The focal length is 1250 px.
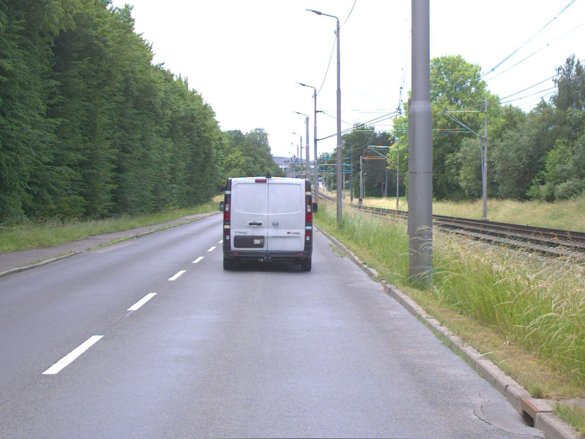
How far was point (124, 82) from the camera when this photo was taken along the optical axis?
6361cm

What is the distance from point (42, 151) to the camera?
44943mm

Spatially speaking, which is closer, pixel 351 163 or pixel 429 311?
pixel 429 311

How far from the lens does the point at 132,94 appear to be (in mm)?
66607

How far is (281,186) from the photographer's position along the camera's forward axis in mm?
24885

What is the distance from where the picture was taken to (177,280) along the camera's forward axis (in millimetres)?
22821

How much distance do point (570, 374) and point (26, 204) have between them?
37.0 m

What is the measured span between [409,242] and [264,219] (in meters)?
3.95

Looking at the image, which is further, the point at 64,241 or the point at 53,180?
the point at 53,180

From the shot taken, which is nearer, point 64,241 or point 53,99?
point 64,241

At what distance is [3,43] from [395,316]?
2613cm

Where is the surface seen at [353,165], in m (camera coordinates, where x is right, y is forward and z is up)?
(2.55, 52.43, 2.26)

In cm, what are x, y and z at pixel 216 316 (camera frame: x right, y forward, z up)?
(-97, 1614, -125)

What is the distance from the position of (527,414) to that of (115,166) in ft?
172

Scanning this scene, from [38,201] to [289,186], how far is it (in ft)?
75.2

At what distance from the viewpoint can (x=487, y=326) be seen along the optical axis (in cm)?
1410

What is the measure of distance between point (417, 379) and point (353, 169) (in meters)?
41.8

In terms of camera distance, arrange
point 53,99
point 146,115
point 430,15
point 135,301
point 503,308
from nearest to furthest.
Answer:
point 503,308 → point 135,301 → point 430,15 → point 53,99 → point 146,115

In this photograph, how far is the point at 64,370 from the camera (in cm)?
1115

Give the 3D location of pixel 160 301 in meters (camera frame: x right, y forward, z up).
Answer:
(-1.94, 18.43, -1.20)

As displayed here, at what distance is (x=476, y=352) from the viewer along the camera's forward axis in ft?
39.4

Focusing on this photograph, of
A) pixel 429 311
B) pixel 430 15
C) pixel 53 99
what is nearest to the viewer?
pixel 429 311

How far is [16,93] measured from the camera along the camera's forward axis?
4079 cm
